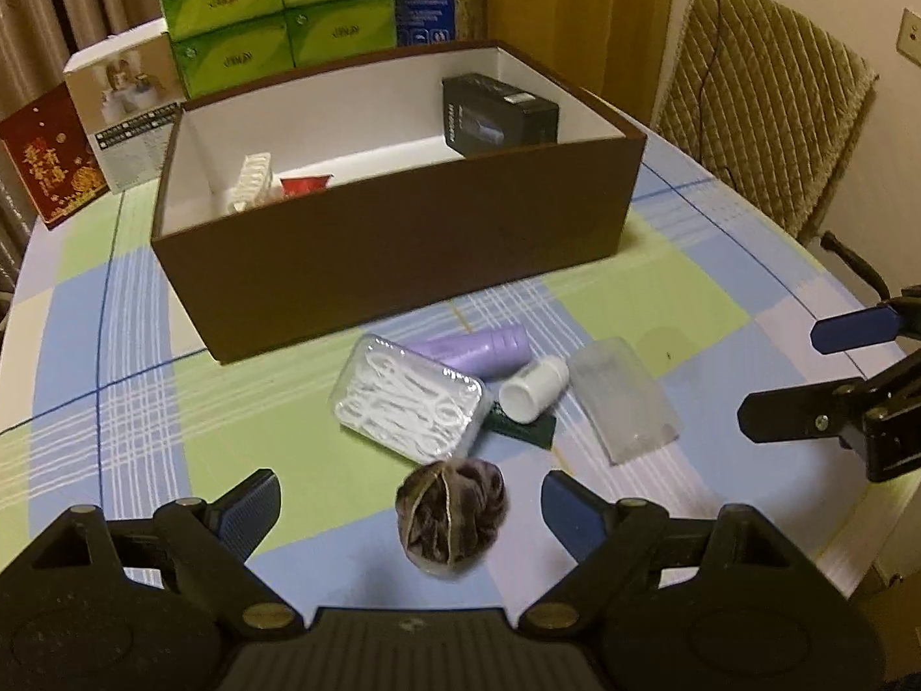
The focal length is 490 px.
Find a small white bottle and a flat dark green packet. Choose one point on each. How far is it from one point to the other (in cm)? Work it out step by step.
Small white bottle: at (534, 387), depth ≈ 27.0 cm
Flat dark green packet: at (520, 428), depth ≈ 28.1 cm
Difference across the image ≈ 2.5 cm
Depth difference = 28.1 - 27.0 = 1.1 cm
Total distance = √(difference across the image² + depth difference²) = √(2.5² + 1.1²) = 2.7 cm
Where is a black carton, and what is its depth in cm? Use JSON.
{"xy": [499, 114], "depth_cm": 39.6}
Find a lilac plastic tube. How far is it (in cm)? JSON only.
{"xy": [484, 349], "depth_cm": 30.1}
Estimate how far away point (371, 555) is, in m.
0.25
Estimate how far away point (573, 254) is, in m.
0.36
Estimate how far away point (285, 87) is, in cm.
40.9
